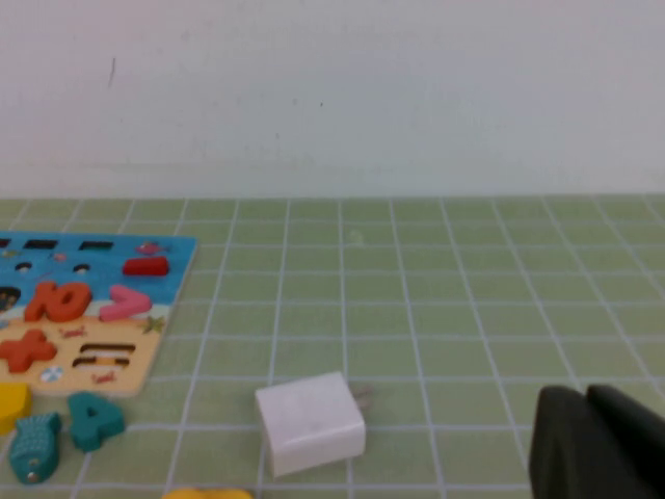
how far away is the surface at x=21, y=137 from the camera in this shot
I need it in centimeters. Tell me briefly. I'd estimate 53.1 cm.
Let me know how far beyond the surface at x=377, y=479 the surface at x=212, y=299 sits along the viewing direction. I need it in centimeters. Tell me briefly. It's 11.9 cm deeper.
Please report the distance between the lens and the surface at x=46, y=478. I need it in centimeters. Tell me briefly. The depth is 32.3 cm.
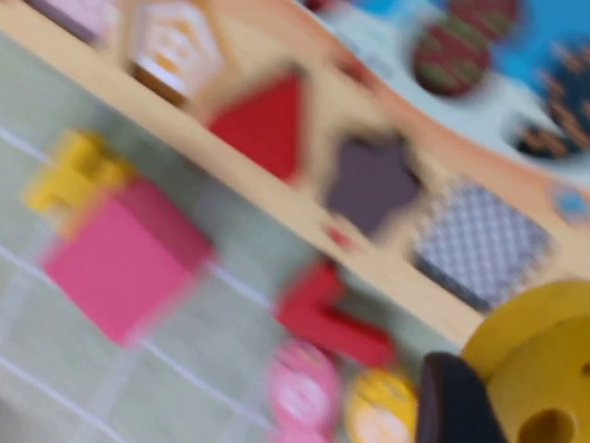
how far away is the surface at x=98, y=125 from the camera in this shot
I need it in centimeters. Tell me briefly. I'd estimate 24.1 cm.
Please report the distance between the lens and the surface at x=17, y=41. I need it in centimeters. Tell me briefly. The depth is 23.1 cm.
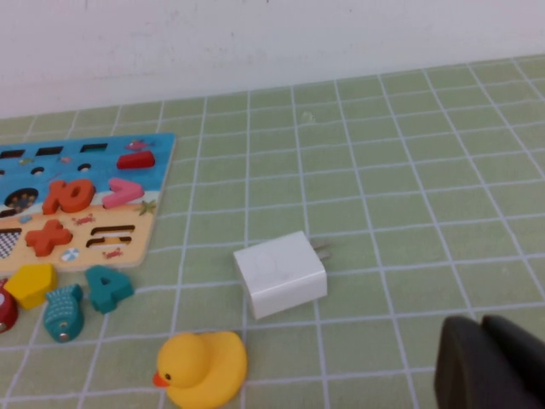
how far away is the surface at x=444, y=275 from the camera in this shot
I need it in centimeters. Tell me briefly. I'd estimate 33.5 cm.
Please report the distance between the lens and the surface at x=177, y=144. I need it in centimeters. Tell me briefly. The depth is 48.1 cm.
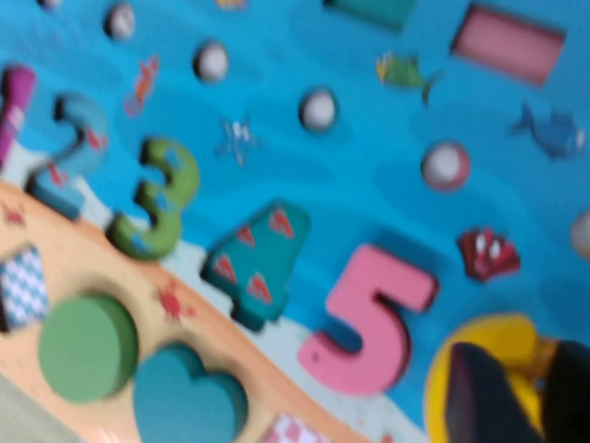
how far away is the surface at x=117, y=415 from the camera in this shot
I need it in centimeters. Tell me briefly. I'd estimate 18.3 cm.
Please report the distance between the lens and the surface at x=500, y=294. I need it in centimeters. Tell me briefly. The depth is 14.3 cm.
